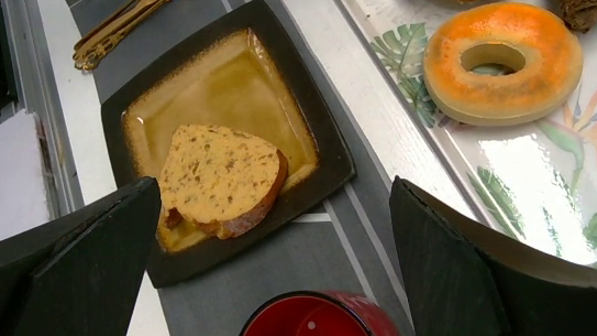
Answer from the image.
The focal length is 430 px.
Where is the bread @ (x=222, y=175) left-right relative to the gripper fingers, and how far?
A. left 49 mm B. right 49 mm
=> A
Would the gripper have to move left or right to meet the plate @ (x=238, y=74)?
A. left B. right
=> A
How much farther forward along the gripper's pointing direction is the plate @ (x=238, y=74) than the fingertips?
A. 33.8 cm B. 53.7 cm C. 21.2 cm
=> C
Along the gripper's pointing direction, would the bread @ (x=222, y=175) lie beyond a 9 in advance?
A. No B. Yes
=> A
